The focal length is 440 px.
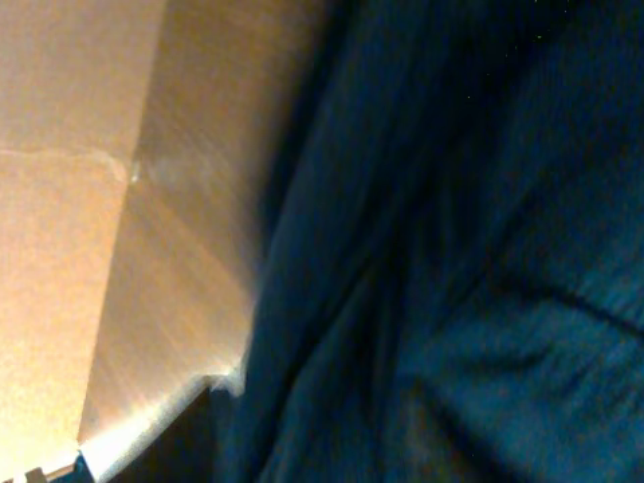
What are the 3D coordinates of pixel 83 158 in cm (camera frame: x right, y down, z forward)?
(-19.7, -6.8, 35.6)

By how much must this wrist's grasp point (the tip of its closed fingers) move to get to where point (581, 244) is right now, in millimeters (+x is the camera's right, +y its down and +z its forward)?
(99, -33, 68)

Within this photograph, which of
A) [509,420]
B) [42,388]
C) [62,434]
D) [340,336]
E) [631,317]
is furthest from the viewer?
[62,434]

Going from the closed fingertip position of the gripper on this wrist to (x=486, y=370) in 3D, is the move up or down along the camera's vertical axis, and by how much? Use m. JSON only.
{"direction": "down", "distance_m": 0.023}

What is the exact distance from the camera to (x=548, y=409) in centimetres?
17.6

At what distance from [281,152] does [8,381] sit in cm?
39.9

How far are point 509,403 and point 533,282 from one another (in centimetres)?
5.3

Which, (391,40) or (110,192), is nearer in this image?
(391,40)

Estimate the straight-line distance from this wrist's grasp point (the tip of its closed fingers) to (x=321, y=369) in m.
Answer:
0.161

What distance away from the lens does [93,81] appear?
32.7cm

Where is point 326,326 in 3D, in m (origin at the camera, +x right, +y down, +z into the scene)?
(0.003, 0.049, 0.250)

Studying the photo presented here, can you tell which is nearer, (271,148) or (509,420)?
(509,420)

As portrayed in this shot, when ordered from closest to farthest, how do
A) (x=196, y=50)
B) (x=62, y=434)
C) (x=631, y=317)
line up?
(x=631, y=317)
(x=196, y=50)
(x=62, y=434)

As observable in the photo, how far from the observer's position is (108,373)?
46.3 cm

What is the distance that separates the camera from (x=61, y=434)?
0.534 metres

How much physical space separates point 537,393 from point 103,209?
1.216 feet

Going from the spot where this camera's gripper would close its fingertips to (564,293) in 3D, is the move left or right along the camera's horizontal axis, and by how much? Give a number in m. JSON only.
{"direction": "right", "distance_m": 0.096}

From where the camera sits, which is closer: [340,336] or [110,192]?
[340,336]

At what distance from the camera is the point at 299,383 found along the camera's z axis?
0.258 metres

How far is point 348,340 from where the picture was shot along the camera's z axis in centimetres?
24.2

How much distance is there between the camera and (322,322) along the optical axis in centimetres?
25.1

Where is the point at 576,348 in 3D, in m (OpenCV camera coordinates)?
(0.098, 0.041, 0.167)

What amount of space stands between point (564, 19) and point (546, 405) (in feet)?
0.486

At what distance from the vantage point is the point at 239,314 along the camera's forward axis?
30.0 cm

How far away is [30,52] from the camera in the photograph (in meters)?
0.293

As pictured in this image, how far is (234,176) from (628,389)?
0.775ft

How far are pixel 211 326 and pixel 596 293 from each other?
0.821 feet
